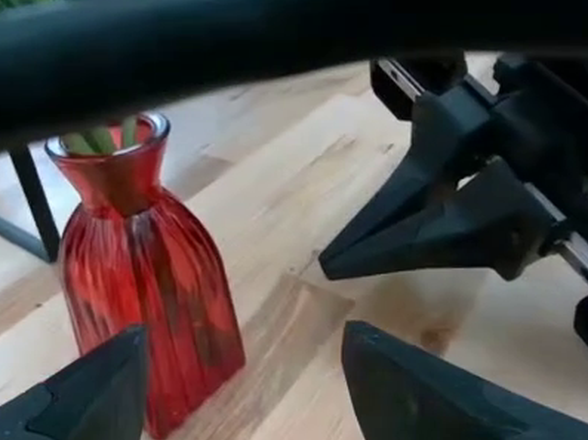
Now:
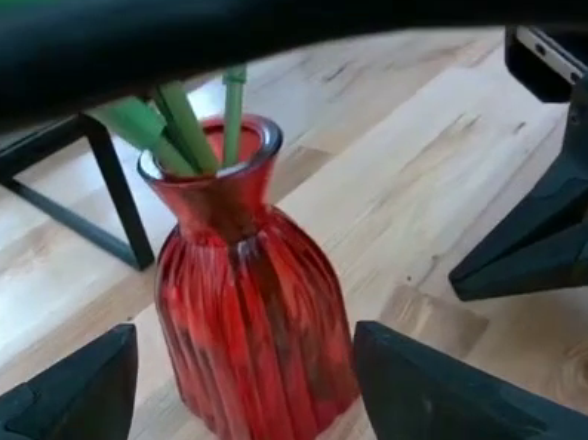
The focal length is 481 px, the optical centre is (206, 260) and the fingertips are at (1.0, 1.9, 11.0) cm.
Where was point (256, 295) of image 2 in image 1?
[149, 267]
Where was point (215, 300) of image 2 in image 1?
[112, 269]
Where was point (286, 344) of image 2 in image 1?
[175, 314]
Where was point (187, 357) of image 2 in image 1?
[89, 328]
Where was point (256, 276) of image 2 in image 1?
[149, 249]
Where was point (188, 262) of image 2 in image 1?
[88, 236]
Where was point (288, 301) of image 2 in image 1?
[176, 273]
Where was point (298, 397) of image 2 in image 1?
[188, 364]
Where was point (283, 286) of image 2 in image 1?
[172, 259]
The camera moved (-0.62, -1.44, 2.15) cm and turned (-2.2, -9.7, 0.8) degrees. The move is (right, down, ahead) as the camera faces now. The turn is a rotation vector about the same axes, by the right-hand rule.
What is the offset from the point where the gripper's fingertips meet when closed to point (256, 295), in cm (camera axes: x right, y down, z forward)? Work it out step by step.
Match in image 1: (149, 267)
Lens distortion: small
Corrected for the turn = (149, 267) rotated by (2.2, 9.7, -0.8) degrees = (231, 249)
Shift in y = 249 - 295 = -46 px
Pixels from centre = 249 - 260 = -11 px
Depth = (focal length × move down - pixels from centre × move ahead) / shift = (481 × (-1.44) - (-11) × 2.15) / (-46) = (-692.64 - (-23.65)) / (-46) = -668.99 / (-46) = 14.5 cm
Right of the camera = (x - centre x) × depth / focal length = (256 - 206) × 14.5 / 481 = 1.5 cm
Down from the camera = (y - centre y) × depth / focal length = (295 - 260) × 14.5 / 481 = 1.1 cm
From the fingertips = (right, down, depth) - fingertips = (1.5, 1.1, 14.5) - (1.0, 1.9, 11.0) = (0.5, -0.8, 3.5) cm
Between the fingers? no
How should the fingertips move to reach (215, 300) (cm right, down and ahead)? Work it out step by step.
Match in image 1: (112, 269)
Lens distortion: small
Corrected for the turn = (112, 269) rotated by (2.2, 9.7, -0.8) degrees = (195, 251)
Shift in y = 251 - 300 = -49 px
Pixels from centre = 251 - 260 = -9 px
Depth = (focal length × move down - pixels from centre × move ahead) / shift = (481 × (-1.44) - (-9) × 2.15) / (-49) = (-692.64 - (-19.35)) / (-49) = -673.29 / (-49) = 13.7 cm
Right of the camera = (x - centre x) × depth / focal length = (215 - 206) × 13.7 / 481 = 0.3 cm
Down from the camera = (y - centre y) × depth / focal length = (300 - 260) × 13.7 / 481 = 1.1 cm
From the fingertips = (right, down, depth) - fingertips = (0.3, 1.1, 13.7) - (1.0, 1.9, 11.0) = (-0.7, -0.8, 2.7) cm
Between the fingers? no
